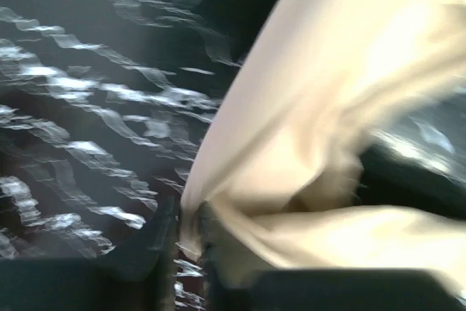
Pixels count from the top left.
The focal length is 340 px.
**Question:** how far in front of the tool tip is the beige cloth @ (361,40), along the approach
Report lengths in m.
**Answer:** 0.10 m.

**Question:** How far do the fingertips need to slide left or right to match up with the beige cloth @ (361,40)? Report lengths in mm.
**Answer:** 98 mm right.

